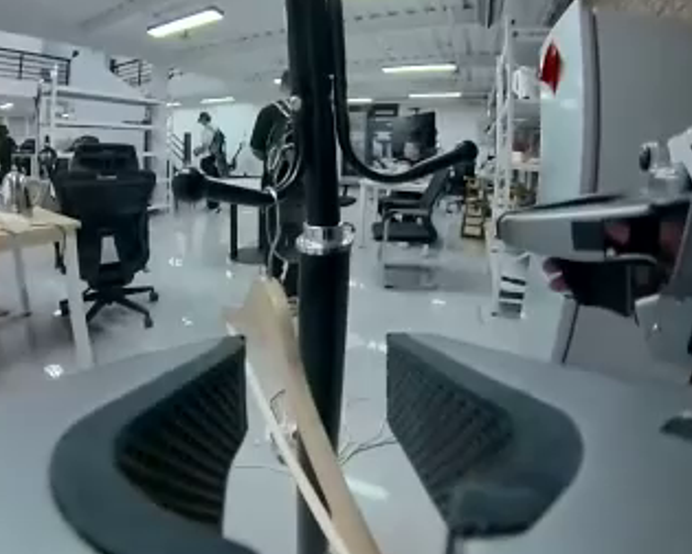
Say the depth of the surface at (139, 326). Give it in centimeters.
about 185.0cm
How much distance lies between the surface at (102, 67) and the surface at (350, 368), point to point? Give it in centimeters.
about 486.7cm
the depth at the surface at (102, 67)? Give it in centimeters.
about 319.2cm
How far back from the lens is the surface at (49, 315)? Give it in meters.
about 1.718m
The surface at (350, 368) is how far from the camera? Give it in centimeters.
about 173.0cm
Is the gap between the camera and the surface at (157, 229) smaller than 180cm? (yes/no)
no
